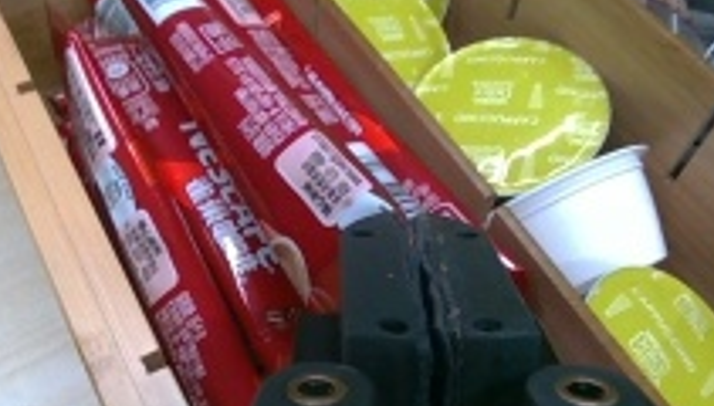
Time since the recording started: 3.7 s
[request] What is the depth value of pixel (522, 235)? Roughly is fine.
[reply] 14 cm
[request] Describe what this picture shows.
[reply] A dark gripper reaches over a wooden organizer holding red Nescafé packets on one side and coffee capsules with yellow-green lids on the other.
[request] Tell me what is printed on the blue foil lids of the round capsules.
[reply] The lids are yellow-green rather than blue, and they are printed with the word cappuccino.
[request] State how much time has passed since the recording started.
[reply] 3.7 seconds have passed since the recording started.
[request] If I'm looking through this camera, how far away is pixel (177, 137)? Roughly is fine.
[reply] 15 cm
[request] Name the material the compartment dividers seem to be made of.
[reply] Wood, possibly bamboo
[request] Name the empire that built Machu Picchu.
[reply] The Inca Empire
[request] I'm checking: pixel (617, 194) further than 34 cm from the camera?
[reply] No
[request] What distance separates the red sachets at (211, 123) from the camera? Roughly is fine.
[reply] 15 cm
